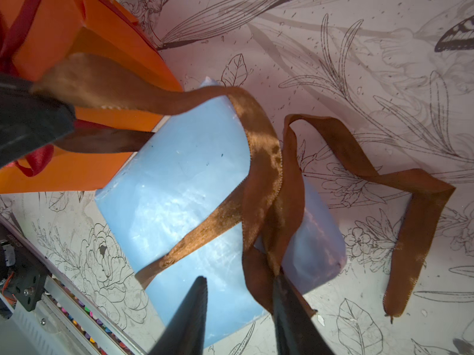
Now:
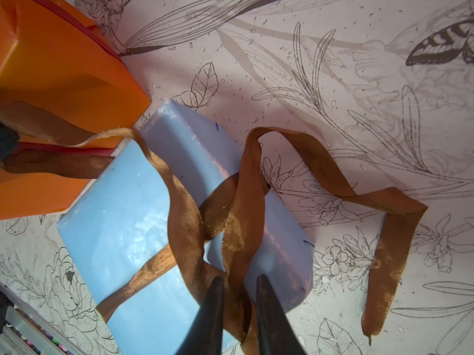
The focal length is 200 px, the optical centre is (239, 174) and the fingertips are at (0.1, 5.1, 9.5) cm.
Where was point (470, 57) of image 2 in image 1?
out of view
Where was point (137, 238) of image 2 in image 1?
[175, 212]
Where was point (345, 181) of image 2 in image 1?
[369, 164]
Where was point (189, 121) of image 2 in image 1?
[229, 101]
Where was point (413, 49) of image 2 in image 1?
[442, 35]
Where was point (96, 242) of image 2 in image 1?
[135, 214]
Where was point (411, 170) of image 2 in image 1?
[438, 154]
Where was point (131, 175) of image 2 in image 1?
[170, 152]
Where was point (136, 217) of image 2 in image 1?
[175, 193]
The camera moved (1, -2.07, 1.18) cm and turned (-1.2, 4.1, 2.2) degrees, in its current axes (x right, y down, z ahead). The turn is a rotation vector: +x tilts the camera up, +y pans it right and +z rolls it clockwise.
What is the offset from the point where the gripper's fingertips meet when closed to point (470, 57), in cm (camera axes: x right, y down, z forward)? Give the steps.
Match in image 1: out of view, so can't triangulate
Depth ≈ 14.3 cm
Right of the camera ≈ 16.6 cm
Down from the camera ≈ -7.8 cm
Offset = (right, down, depth) - fingertips = (16.6, -7.8, 14.3) - (0.1, 5.1, 9.5) = (16.5, -12.9, 4.8) cm
Between the fingers? no
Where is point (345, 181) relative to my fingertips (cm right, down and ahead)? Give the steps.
Match in image 1: (369, 164)
Lens distortion: small
Corrected for the turn = (369, 164) rotated by (1.2, -4.1, -2.2) degrees = (349, 156)
Disparity in y = 156 - 181 = -25 px
Pixels from centre = 156 - 174 = -18 px
Depth = (focal length × move down - pixels from centre × move ahead) / disparity = (200 × (-2.07) - (-18) × 1.18) / (-25) = (-414 - (-21.24)) / (-25) = -392.76 / (-25) = 15.7 cm
Right of the camera = (x - centre x) × depth / focal length = (345 - 239) × 15.7 / 200 = 8.3 cm
Down from the camera = (y - centre y) × depth / focal length = (181 - 174) × 15.7 / 200 = 0.5 cm
Offset = (right, down, depth) - fingertips = (8.3, 0.5, 15.7) - (0.1, 5.1, 9.5) = (8.2, -4.6, 6.2) cm
Between the fingers? no
